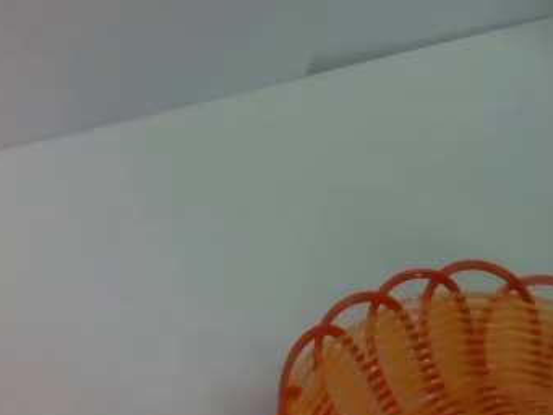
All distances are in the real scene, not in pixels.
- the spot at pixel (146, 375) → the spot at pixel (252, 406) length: 4 centimetres.
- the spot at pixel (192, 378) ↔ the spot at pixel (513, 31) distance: 51 centimetres.
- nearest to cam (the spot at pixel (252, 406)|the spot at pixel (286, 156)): The spot at pixel (252, 406).
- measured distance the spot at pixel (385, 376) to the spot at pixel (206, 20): 25 centimetres.
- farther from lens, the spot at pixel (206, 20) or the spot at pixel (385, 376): The spot at pixel (206, 20).
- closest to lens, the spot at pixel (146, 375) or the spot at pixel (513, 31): The spot at pixel (146, 375).
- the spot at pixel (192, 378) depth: 36 centimetres.
